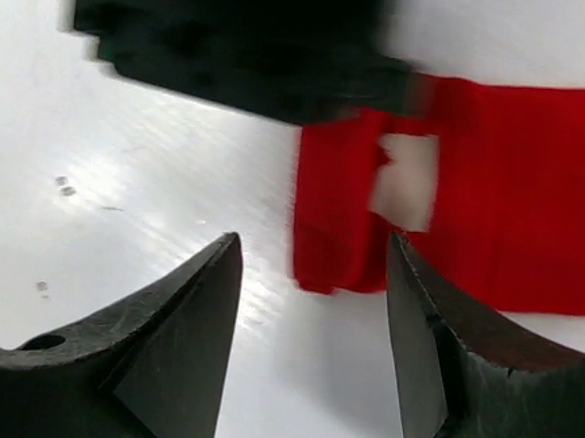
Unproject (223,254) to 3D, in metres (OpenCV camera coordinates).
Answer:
(-0.016, 0.008, 0.128)

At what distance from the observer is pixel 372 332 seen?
0.200 m

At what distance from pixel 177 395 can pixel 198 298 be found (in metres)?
0.019

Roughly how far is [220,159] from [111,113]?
0.049 meters

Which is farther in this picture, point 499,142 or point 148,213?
point 148,213

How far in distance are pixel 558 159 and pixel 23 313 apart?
215mm

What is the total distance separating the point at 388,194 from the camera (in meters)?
0.195

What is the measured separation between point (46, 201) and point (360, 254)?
128mm

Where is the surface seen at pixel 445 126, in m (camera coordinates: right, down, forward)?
(0.056, -0.034, 0.191)

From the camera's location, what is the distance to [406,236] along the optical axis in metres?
0.194

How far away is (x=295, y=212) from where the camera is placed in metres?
0.197

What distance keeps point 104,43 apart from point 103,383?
0.257 feet

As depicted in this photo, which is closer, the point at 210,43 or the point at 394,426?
the point at 210,43

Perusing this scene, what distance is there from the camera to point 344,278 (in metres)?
0.192

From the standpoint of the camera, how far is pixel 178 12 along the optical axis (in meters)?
0.101

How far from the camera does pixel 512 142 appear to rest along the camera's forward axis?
18.8 centimetres

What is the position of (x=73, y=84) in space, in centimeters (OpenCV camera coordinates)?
(-8.9, -5.5, 21.9)

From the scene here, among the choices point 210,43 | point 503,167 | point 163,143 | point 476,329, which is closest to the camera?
point 476,329

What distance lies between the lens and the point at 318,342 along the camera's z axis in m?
0.203

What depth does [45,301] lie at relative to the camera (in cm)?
21.9

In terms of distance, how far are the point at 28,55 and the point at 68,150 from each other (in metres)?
0.044

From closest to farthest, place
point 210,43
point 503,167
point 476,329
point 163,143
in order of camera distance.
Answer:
1. point 476,329
2. point 210,43
3. point 503,167
4. point 163,143
